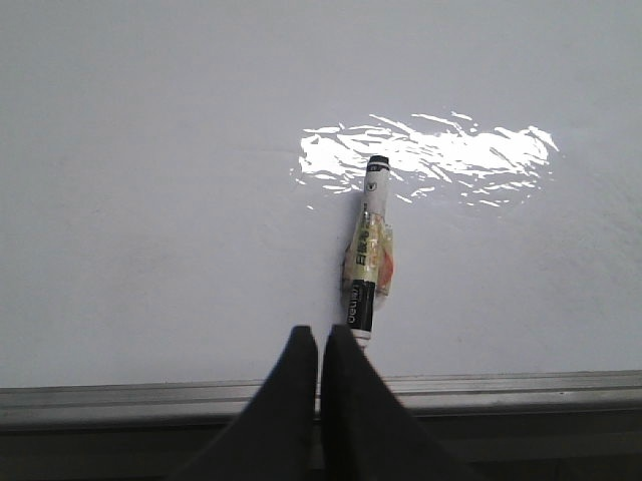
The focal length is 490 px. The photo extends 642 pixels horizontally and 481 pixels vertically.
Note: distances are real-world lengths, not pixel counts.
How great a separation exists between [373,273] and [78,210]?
0.600ft

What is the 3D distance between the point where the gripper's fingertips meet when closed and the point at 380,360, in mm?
185

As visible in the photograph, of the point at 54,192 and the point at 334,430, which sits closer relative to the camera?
the point at 334,430

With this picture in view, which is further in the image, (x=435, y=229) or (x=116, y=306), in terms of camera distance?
(x=435, y=229)

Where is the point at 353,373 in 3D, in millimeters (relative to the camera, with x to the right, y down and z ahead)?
(6, 28, 90)

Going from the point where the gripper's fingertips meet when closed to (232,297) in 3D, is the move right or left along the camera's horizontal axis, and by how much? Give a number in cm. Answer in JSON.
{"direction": "left", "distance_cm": 5.3}

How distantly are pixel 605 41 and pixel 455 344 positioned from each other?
0.279m

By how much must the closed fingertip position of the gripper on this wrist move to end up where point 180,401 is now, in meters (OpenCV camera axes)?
(-0.075, 0.064, 0.151)

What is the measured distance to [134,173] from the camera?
0.317 m

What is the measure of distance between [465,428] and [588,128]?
9.10 inches

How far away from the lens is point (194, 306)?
0.290m

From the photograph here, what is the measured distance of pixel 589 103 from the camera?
0.374 metres

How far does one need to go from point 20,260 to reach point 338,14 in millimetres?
276

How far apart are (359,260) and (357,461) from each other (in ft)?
0.726

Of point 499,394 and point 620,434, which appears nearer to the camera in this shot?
point 499,394

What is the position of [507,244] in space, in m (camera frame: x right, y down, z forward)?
(0.122, 0.015, 0.327)

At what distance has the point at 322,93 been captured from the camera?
0.354 metres

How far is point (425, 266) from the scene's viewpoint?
1.031ft

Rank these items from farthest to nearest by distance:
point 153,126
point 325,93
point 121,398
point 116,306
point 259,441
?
1. point 325,93
2. point 153,126
3. point 116,306
4. point 121,398
5. point 259,441

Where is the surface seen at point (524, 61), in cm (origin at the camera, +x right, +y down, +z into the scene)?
(15.5, -12.2, 38.2)

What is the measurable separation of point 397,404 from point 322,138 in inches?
10.77

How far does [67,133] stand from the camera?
0.323m

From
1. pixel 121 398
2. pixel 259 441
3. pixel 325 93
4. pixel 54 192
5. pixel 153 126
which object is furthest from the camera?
pixel 325 93

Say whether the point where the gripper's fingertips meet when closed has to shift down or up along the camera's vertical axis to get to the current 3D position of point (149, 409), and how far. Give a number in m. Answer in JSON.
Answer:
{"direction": "down", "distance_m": 0.067}

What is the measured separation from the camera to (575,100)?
0.374 metres

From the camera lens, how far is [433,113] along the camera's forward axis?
357mm

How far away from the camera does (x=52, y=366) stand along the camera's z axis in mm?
271
